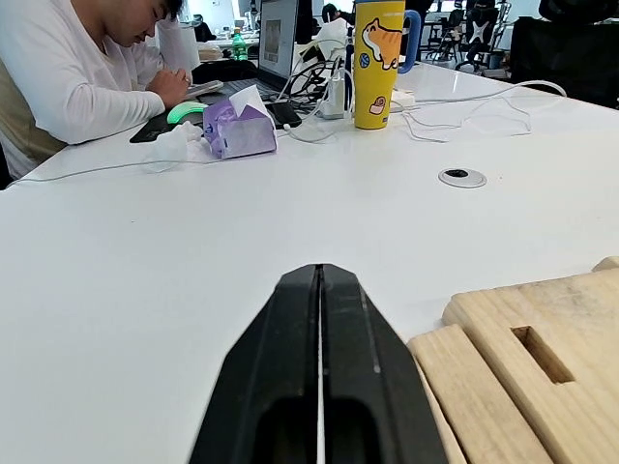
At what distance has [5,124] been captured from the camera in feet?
2.178

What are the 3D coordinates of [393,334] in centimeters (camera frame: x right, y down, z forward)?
(1.7, 1.9, 6.6)

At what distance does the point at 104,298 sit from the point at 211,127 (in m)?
0.363

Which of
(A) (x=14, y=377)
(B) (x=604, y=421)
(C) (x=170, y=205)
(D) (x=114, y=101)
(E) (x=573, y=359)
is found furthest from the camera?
(D) (x=114, y=101)

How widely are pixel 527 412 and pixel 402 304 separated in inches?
3.83

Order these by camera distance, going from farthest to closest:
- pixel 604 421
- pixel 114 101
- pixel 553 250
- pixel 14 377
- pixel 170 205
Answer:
pixel 114 101 > pixel 170 205 > pixel 553 250 > pixel 14 377 > pixel 604 421

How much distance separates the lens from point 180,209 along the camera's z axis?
0.357m

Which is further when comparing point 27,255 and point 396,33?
point 396,33

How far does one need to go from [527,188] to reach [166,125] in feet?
2.270

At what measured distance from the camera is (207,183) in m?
0.414

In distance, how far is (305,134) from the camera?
0.574 metres

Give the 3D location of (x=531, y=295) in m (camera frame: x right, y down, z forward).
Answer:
(0.141, 0.028, 0.192)

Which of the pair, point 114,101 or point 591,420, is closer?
point 591,420

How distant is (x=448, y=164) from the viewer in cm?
42.8

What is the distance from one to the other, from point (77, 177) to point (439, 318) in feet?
1.760

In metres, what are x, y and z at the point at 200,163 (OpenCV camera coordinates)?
(-0.187, -0.144, 0.475)

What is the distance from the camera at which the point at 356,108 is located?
0.589m

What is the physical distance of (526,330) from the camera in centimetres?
17.4

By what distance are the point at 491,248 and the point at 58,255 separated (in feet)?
1.370

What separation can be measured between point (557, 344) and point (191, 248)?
11.57 inches

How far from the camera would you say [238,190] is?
0.390 metres

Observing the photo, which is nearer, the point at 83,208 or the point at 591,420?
the point at 591,420

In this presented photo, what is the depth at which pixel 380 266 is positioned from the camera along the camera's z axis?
0.257 meters
